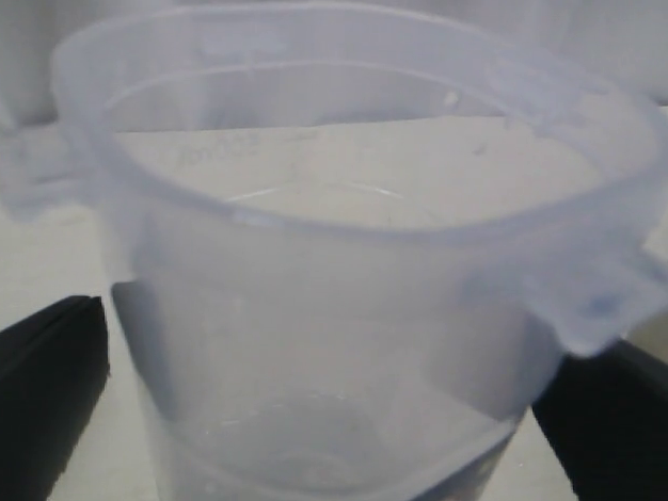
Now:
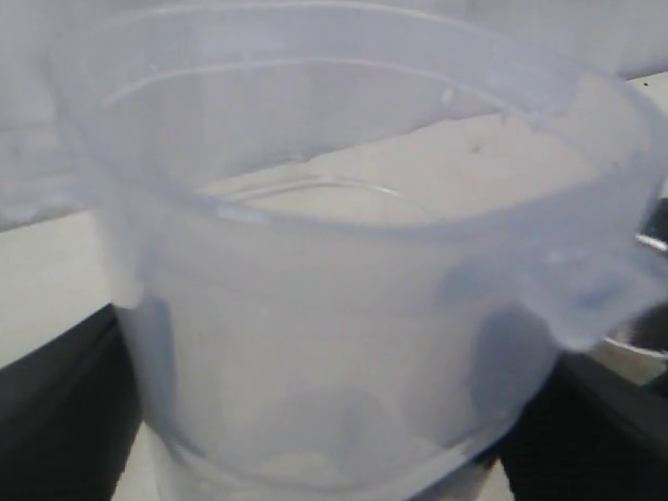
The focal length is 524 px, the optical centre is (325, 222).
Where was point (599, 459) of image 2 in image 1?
on the gripper
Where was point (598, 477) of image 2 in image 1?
on the gripper
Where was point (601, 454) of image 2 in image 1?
on the gripper
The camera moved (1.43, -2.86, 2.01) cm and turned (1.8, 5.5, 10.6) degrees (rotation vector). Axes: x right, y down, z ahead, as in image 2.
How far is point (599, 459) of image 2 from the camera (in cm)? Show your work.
Same point in image 1: it moves with the camera, so can't triangulate
Depth ≈ 8.1 cm
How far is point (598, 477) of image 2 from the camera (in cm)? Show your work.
Same point in image 1: it moves with the camera, so can't triangulate
Depth ≈ 8.1 cm
